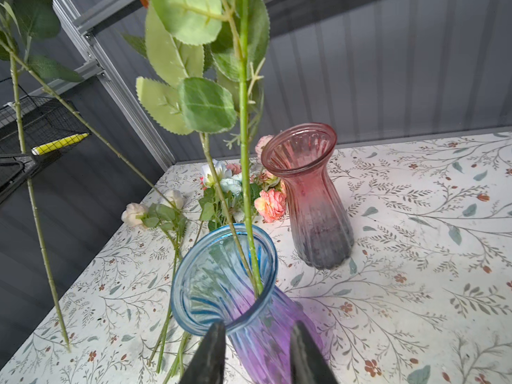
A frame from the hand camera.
What forward distance along the gripper's pointing direction separates the fingertips from the pink bloom seen at (271, 203) (millimetres)? Leave out the unit.
392
The pink bloom seen at (271, 203), left or right of the fingertips, and how much (millimetres)? Leave out the unit. Count right as positive.
35
Is my end effector aligned on the pink vase seen at (297, 153) inside 25 millimeters?
No.
Report the distance the pink vase seen at (297, 153) lies ahead of the fingertips along the gripper's heading. [millimetres] Leave out the unit.
273
